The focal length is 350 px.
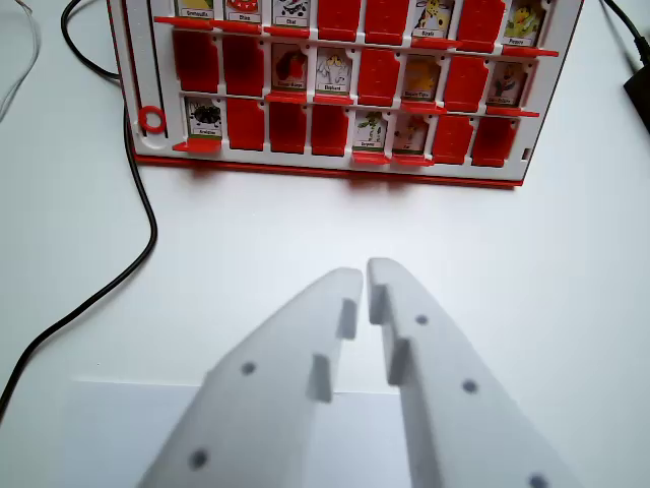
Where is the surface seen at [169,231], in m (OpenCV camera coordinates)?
(-0.118, -0.002, 0.260)

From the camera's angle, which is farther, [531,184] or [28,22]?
[28,22]

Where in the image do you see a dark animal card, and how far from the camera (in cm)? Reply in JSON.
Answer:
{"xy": [205, 120], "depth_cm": 26.4}

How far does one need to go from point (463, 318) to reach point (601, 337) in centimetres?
9.9

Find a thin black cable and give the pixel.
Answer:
(153,228)

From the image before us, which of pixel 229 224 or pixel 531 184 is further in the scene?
pixel 531 184

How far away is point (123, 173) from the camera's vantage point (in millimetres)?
275

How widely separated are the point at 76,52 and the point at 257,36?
0.193 metres

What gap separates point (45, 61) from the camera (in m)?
0.308

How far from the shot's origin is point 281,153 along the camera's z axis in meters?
0.272

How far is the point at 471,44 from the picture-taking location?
23.7cm

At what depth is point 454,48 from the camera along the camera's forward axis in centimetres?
23.8

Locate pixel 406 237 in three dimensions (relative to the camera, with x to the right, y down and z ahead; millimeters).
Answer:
(60, 3, 269)

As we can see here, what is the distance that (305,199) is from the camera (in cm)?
27.8

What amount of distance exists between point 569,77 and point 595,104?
0.035 metres

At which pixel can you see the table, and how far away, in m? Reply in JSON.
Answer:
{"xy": [528, 264], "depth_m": 0.266}

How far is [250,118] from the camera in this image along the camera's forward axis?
26.0 cm

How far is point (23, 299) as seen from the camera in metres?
0.234

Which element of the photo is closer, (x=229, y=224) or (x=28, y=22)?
(x=229, y=224)

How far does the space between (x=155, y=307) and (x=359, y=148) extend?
0.613 ft
